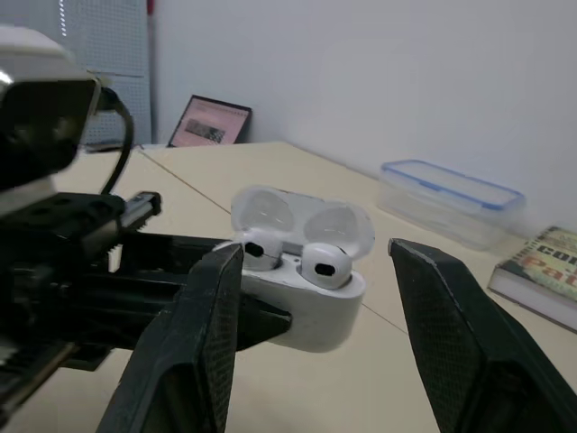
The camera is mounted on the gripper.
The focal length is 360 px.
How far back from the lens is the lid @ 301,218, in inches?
4.9

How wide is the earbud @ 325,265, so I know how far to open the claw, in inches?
0.7

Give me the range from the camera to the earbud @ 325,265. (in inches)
4.5

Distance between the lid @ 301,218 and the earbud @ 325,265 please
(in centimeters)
1.9

